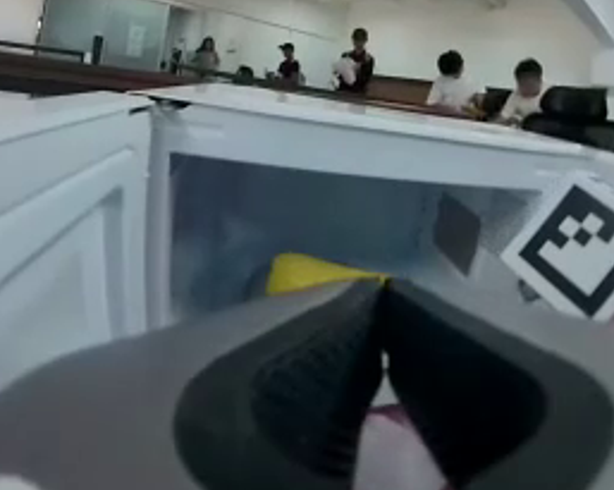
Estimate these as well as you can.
**Range to the spot at [342, 187]? Use a full sentence.**
The distance between the lens and the spot at [342, 187] is 51.2 centimeters.

**What's the length of the vector from the spot at [142, 185] to the spot at [574, 290]? Use a full sentence.**
The actual distance between the spot at [142, 185] and the spot at [574, 290] is close to 24.1 centimeters.

**Hey, which is nearer the camera, the spot at [142, 185] or the spot at [531, 266]? Use a full sentence.**
Of the two, the spot at [142, 185] and the spot at [531, 266], the one nearest the camera is the spot at [531, 266].

**I'd like the distance from the camera to the spot at [395, 17]. Use a full sentence.**
The spot at [395, 17] appears at a camera distance of 443.1 centimeters.

**Compare the spot at [574, 290] with the spot at [565, 32]: which one is closer to the camera? Use a full sentence.**
Of the spot at [574, 290] and the spot at [565, 32], the shallower in depth is the spot at [574, 290].

**Check whether the distance from the camera to the spot at [426, 147] is below 10 centimeters. Answer yes or no.**
no

